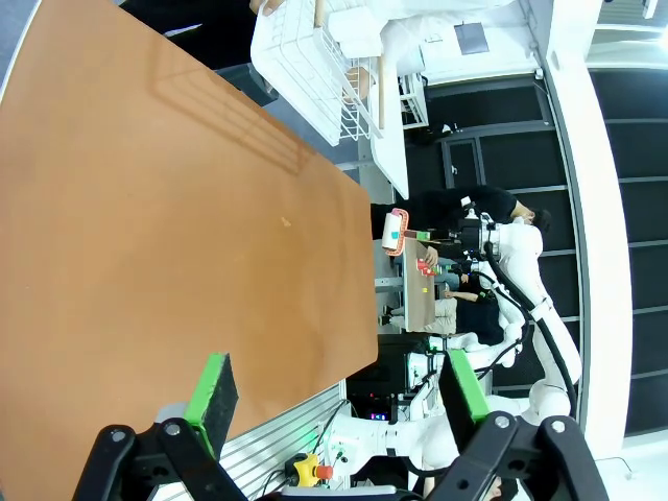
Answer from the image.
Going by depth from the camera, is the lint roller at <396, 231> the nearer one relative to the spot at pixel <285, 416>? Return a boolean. false
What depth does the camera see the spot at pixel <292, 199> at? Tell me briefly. 80.4 cm from the camera.
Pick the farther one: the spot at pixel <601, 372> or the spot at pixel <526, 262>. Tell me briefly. Probably the spot at pixel <601, 372>.
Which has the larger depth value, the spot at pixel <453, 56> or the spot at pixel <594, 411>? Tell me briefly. Probably the spot at pixel <453, 56>.
